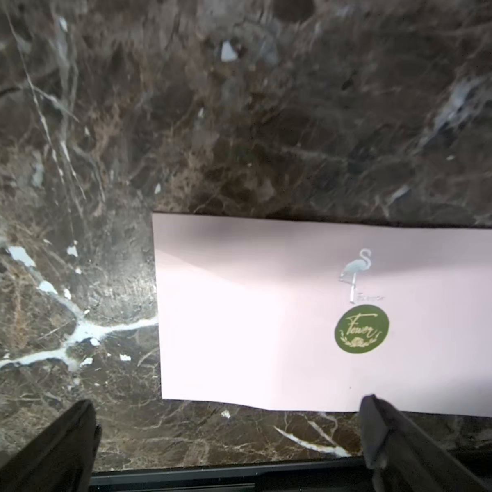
In the real world, how wide is the green seal at (361, 326)? 1.2in.
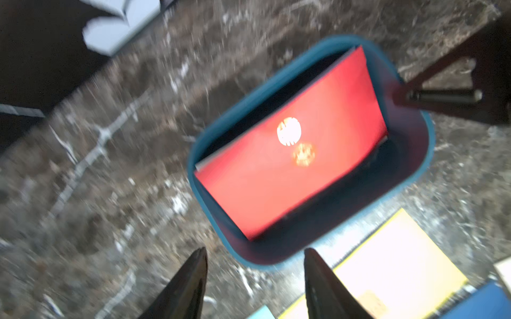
In the real world, how wide is the red envelope at (314, 140)? 4.5in.
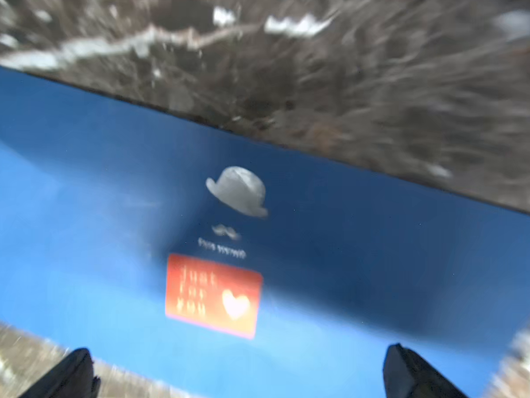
In the real world, how wide is the orange-red rectangular sticker at (212, 290)? 1.5in.
